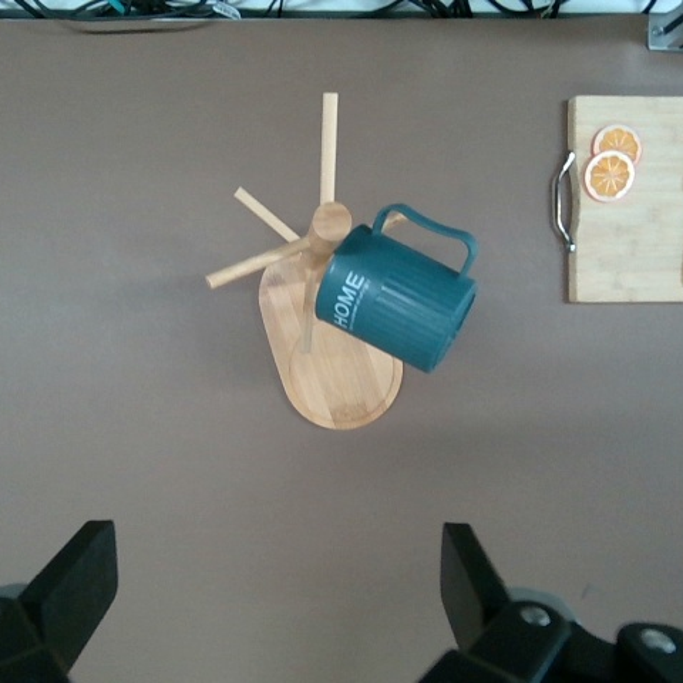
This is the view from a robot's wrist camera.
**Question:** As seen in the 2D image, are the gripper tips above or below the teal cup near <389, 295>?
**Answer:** Below.

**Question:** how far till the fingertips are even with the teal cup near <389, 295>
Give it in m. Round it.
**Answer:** 0.23

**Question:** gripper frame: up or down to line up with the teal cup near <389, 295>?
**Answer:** up

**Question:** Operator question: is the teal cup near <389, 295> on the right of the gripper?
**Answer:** Yes.

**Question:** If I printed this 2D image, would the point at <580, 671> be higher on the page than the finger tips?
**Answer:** No.

